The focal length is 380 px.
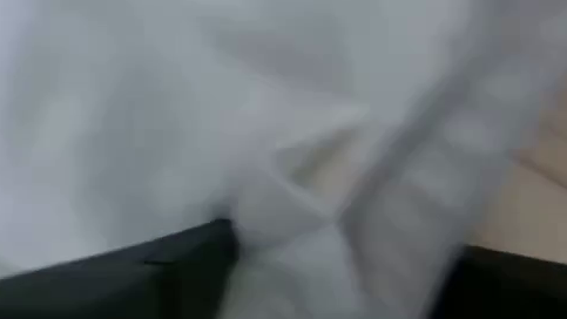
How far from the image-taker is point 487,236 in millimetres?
103

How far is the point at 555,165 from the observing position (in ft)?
0.338

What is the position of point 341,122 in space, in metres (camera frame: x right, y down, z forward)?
(0.015, -0.010, 0.101)

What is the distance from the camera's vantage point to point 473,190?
10.3 centimetres

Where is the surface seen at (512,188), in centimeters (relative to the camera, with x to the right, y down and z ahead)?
(6.0, 0.8, 10.3)

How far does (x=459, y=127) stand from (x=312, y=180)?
40 millimetres

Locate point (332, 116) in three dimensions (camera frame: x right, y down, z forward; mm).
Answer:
(13, -11, 101)

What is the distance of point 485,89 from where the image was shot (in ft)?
0.333

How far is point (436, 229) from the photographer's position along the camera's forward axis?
10.2 centimetres

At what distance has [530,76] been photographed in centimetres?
10.1

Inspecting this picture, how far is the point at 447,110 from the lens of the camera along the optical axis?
0.332 ft

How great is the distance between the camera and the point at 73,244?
0.344 feet

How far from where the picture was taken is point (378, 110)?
3.95 inches

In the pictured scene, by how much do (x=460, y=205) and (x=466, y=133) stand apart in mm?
19

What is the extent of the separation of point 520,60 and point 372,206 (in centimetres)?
5.2

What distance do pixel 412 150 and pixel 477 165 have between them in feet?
0.058

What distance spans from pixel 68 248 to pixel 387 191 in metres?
0.091

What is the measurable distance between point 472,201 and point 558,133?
0.027 m
